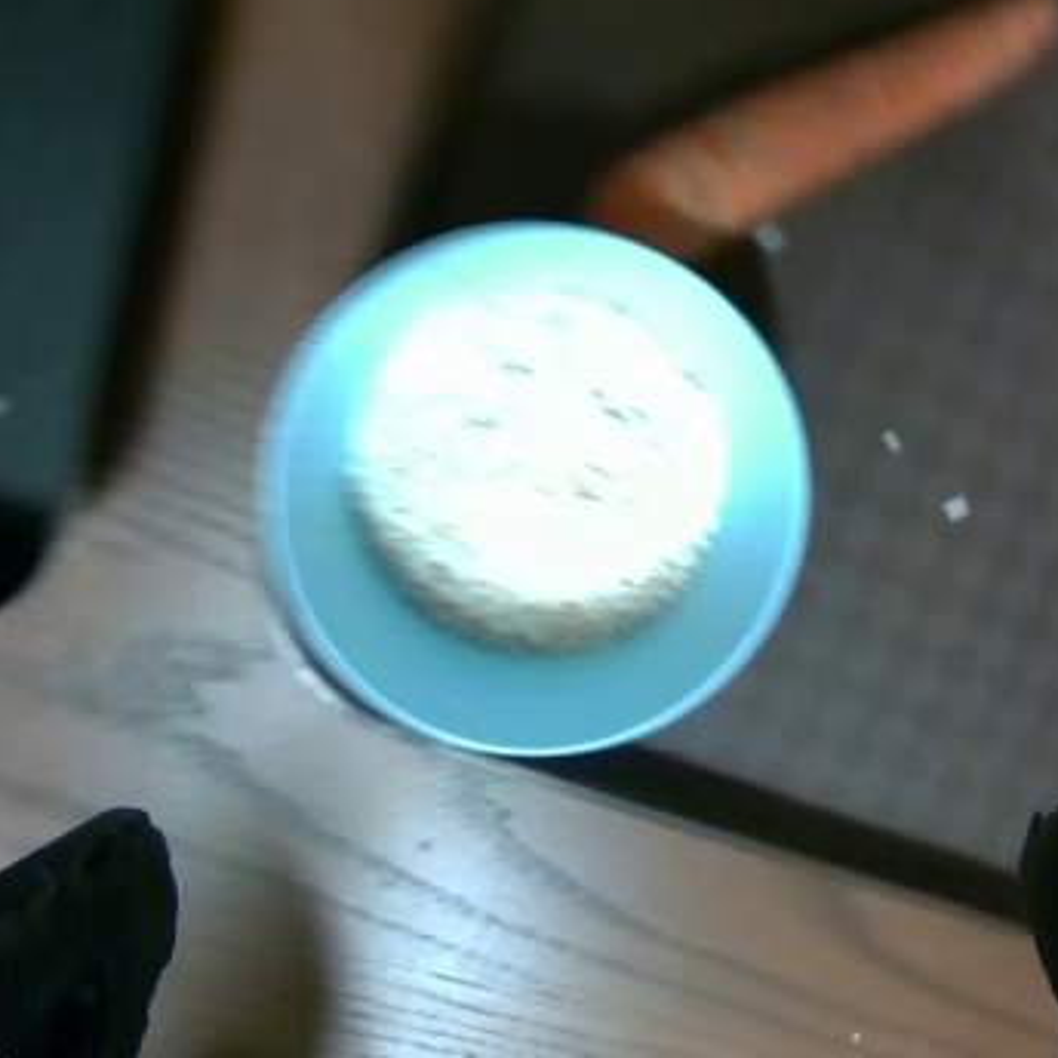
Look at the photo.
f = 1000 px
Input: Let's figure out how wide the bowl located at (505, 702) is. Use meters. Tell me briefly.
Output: Maybe 0.122 m.
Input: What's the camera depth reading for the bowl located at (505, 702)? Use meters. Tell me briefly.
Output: Depth: 0.247 m.
